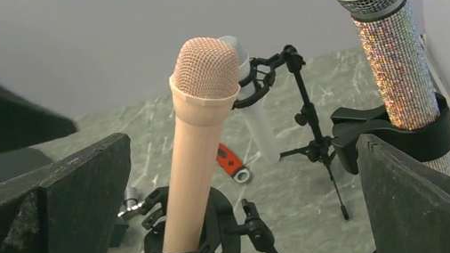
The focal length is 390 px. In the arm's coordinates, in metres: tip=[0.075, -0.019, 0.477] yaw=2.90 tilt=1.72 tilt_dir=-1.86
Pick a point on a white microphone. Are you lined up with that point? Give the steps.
White microphone: pixel (255, 114)
Spot straight below the gripper: below the picture
Gap right in the picture ≈ -0.085 m
Gap up in the picture ≈ 0.293 m
Picture right, in the arm's axes = (cos(yaw), sin(yaw)) = (cos(2.90), sin(2.90)) = (-0.971, 0.239)
Picture up, in the arm's axes = (-sin(yaw), cos(yaw)) = (-0.239, -0.971)
Move = gap right · picture right + gap up · picture up = -0.085 · (-0.971, 0.239) + 0.293 · (-0.239, -0.971) = (0.013, -0.305) m
Goal = tip + move = (0.075, -0.019) + (0.013, -0.305) = (0.088, -0.324) m
Length of the move = √(0.013² + (-0.305)²) = 0.305 m
Lined up (within 0.02 m)? 0.305 ≥ 0.02, so no
